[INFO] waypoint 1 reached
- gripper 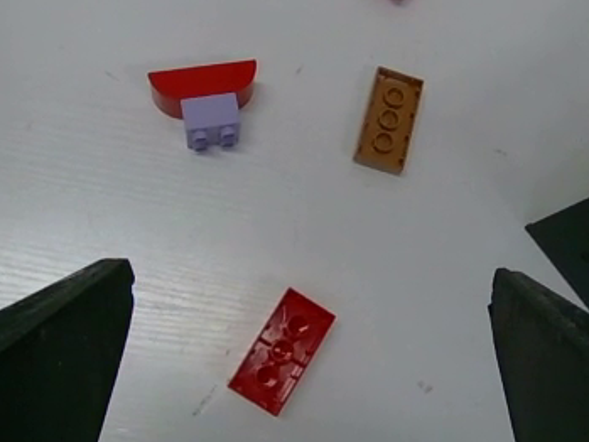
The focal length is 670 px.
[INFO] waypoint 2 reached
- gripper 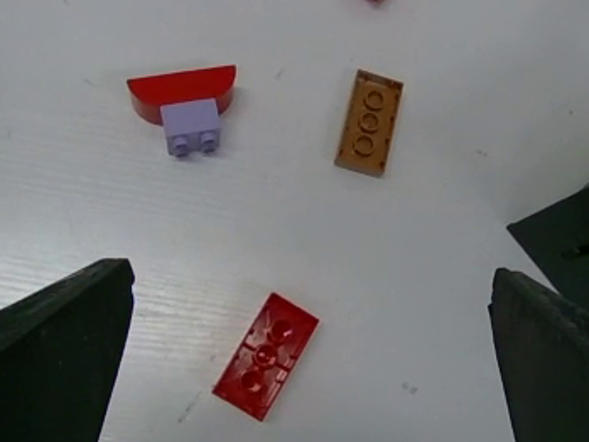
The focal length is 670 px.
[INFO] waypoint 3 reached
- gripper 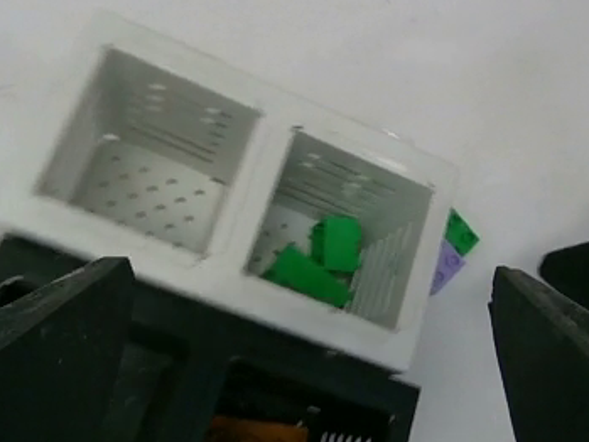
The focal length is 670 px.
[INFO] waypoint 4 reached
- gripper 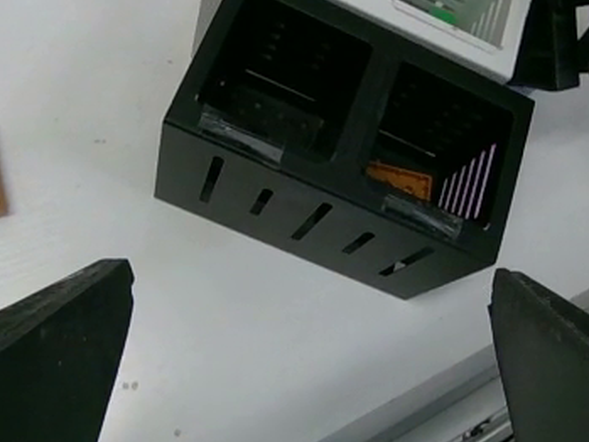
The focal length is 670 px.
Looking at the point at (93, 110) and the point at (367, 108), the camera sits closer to the point at (367, 108).
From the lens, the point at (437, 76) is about 36.9 cm away.
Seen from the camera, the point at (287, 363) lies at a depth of 43.8 cm.
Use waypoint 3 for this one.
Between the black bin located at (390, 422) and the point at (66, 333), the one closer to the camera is the point at (66, 333).
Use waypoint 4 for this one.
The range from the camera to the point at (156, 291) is 42.9 cm.
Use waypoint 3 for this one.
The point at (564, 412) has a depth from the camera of 10.1 cm.
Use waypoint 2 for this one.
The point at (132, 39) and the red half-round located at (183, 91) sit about 6.5 cm from each other.
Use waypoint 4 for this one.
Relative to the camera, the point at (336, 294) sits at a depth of 45.8 cm.
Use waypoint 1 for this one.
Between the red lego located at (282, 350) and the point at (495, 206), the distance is 16.6 cm.
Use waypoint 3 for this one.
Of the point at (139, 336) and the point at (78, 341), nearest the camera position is the point at (78, 341).
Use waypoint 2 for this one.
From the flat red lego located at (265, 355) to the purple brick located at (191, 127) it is 13.5 cm.
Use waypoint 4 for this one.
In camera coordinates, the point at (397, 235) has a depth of 35.6 cm.
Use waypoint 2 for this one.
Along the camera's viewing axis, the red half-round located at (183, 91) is 38.5 cm out.
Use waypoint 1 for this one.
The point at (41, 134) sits 39.8 cm from the camera.
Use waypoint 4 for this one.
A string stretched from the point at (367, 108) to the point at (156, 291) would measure 18.2 cm.
